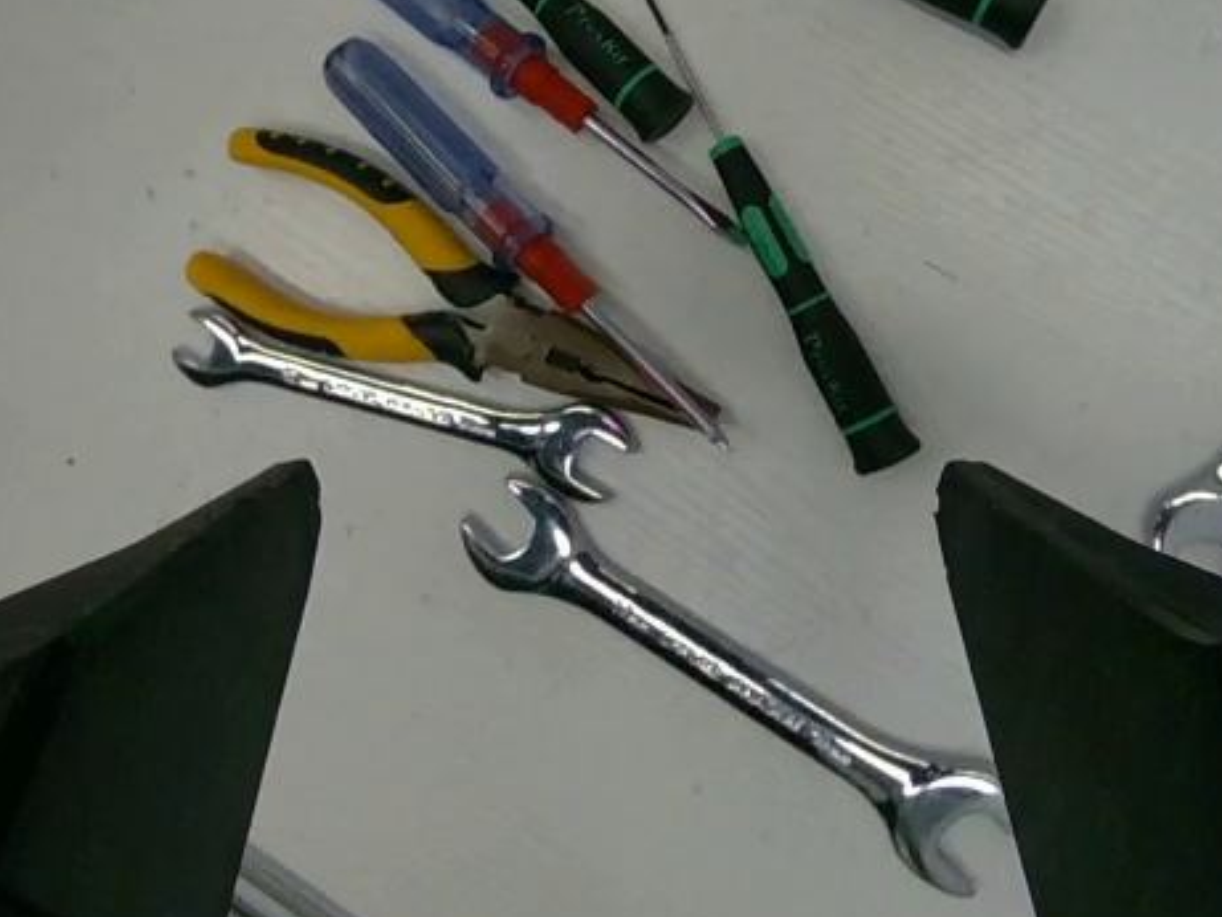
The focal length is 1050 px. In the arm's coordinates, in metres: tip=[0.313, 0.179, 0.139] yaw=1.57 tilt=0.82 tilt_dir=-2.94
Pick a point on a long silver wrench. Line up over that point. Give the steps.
Long silver wrench: pixel (544, 438)
Where the gripper would land: (741, 384)
Offset right in the image ≈ -0.057 m
Offset up in the image ≈ -0.016 m
Image right, in the arm's axes = (cos(yaw), sin(yaw)) = (cos(1.57), sin(1.57)) = (0.001, 1.000)
Image up, in the arm's axes = (-sin(yaw), cos(yaw)) = (-1.000, 0.001)
Move = offset right · image right + offset up · image up = -0.057 · (0.001, 1.000) + (-0.016) · (-1.000, 0.001) = (0.016, -0.057) m
Goal = tip + move = (0.313, 0.179) + (0.016, -0.057) = (0.329, 0.122) m
Distance to move = √(0.016² + (-0.057)²) = 0.059 m
Lined up before the move (within 0.02 m)? 0.059 ≥ 0.02, so no
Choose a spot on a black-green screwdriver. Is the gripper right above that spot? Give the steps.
Black-green screwdriver: pixel (831, 351)
Where the gripper would land: (741, 384)
Offset right in the image ≈ 0.026 m
Offset up in the image ≈ 0.011 m
Image right, in the arm's axes = (cos(yaw), sin(yaw)) = (cos(1.57), sin(1.57)) = (0.001, 1.000)
Image up, in the arm's axes = (-sin(yaw), cos(yaw)) = (-1.000, 0.001)
Move = offset right · image right + offset up · image up = 0.026 · (0.001, 1.000) + 0.011 · (-1.000, 0.001) = (-0.011, 0.026) m
Goal = tip + move = (0.313, 0.179) + (-0.011, 0.026) = (0.302, 0.205) m
Distance to move = √((-0.011)² + 0.026²) = 0.028 m
Lined up (within 0.02 m)? 0.028 ≥ 0.02, so no
